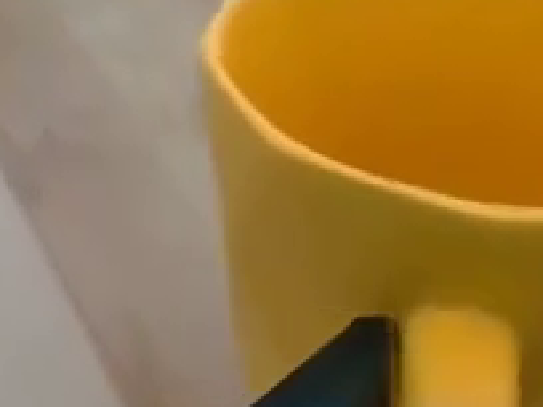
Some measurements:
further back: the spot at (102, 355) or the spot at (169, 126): spot at (169, 126)
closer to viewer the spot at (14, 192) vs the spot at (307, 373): spot at (307, 373)
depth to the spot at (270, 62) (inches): 6.1
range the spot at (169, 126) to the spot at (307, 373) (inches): 8.5
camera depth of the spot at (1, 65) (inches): 12.8
